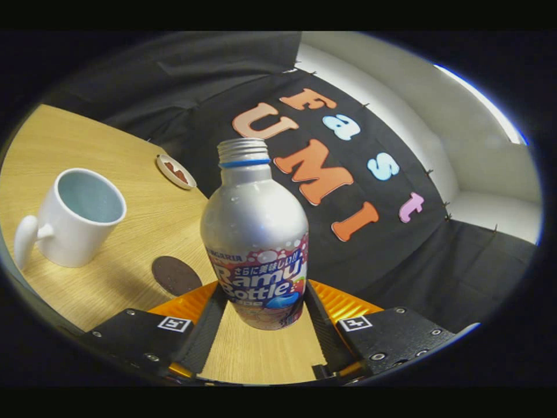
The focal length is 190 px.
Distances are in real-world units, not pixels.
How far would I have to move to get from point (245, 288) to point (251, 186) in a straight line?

Around 7.1 cm

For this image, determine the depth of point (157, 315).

Around 6.6 cm

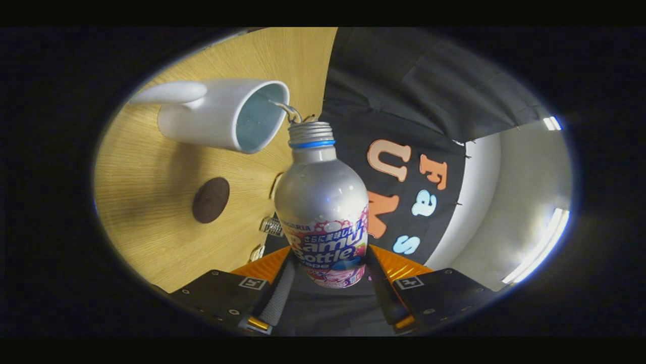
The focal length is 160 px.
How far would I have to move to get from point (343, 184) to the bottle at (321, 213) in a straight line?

Around 2.3 cm

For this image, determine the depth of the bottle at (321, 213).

Around 9.2 cm

